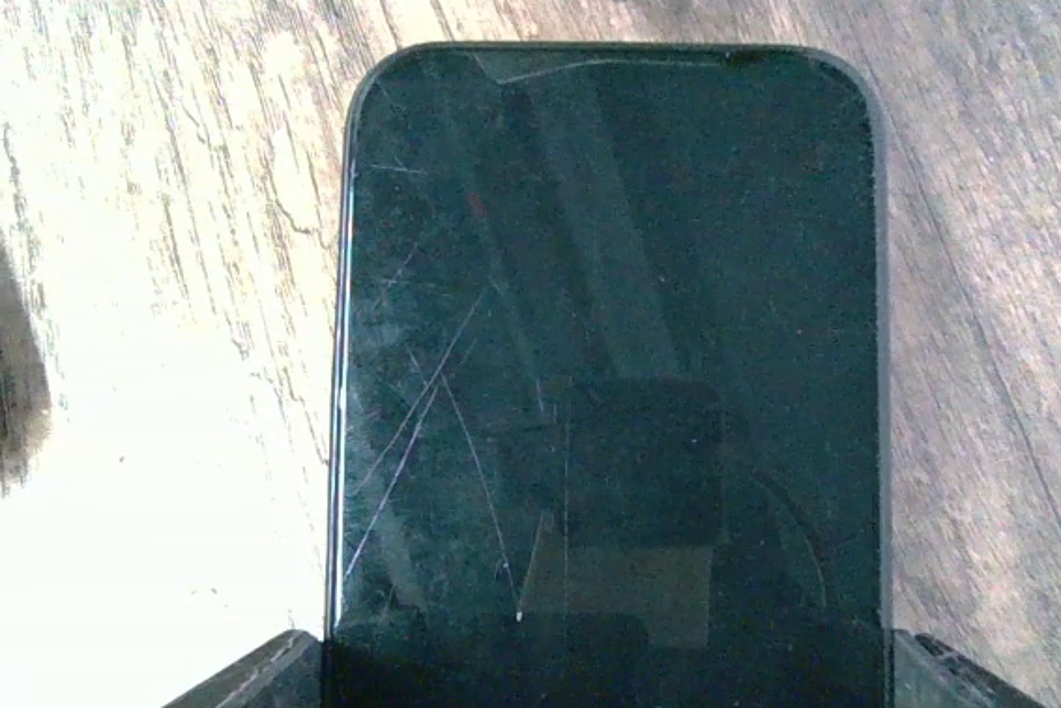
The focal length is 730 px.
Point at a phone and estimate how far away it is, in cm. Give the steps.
Pixel: (609, 647)
Endpoints: (334, 454), (884, 454)
Apparent size = 884 − 334 = 550 px
Physical size ≈ 6.8 cm
Distance from the camera = focal length × physical size ÷ apparent size = 730 × 6.8 ÷ 550 = 9.0 cm
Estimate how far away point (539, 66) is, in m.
0.094
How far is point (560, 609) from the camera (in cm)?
8.8
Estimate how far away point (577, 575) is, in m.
0.088
